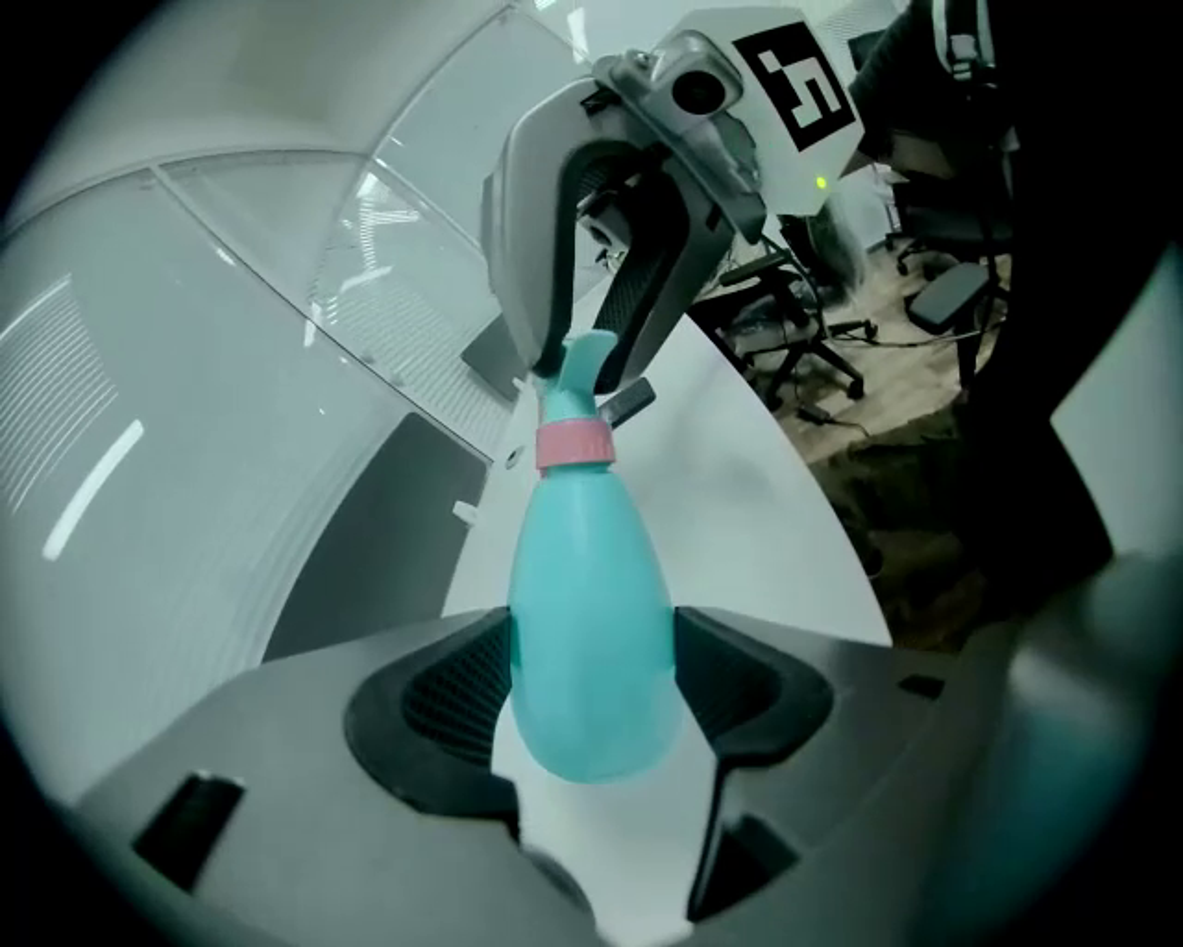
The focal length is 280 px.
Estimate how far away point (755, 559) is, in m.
0.192
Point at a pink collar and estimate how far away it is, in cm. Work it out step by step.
Location: (572, 444)
Endpoints: (536, 451), (612, 436)
Size in pixels = √((612 - 536)² + (451 - 436)²) = 77 px
True size ≈ 2.4 cm
Distance from the camera = focal length · true size / size in pixels = 280 · 2.4 / 77 = 8.7 cm
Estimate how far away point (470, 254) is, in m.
1.124
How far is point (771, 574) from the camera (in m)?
0.177
